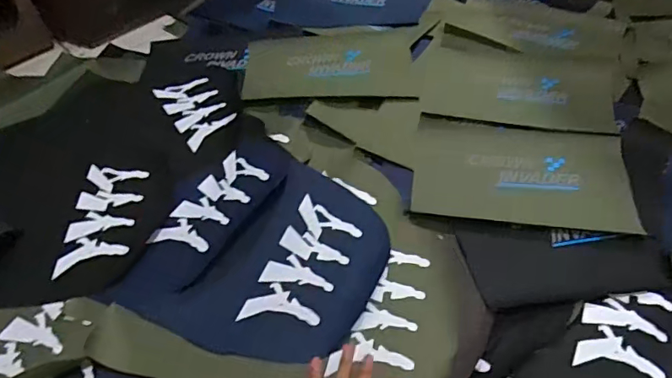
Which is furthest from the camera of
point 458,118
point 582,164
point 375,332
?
point 458,118

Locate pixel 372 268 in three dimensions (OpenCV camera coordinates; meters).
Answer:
(0.048, 0.105, 0.655)

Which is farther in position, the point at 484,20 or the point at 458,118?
the point at 484,20

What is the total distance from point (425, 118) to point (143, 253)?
0.494 metres

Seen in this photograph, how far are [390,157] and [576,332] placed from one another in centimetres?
35.7

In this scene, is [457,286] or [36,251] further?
[36,251]

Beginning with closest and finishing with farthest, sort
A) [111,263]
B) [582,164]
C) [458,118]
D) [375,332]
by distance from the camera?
[375,332] → [111,263] → [582,164] → [458,118]

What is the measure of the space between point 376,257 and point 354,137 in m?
0.229

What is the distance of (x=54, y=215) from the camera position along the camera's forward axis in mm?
727

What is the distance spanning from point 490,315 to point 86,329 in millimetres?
490

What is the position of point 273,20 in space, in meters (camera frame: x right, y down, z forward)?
(-0.130, -0.353, 1.040)

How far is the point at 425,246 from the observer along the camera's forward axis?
67.3cm

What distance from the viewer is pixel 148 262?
0.669 m

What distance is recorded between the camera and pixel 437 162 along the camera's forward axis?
0.771 m

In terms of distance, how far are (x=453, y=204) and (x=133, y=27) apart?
2.554ft

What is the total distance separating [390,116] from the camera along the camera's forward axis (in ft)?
2.776

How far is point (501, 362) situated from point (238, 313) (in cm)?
32.0

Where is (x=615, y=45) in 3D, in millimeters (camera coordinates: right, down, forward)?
(521, -267, 927)

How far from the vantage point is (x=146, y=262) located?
0.670 m

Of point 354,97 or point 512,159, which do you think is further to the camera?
point 354,97

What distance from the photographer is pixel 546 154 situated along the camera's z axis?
0.772 meters

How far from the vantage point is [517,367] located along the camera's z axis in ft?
1.850

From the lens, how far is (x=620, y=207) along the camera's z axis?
0.709 metres
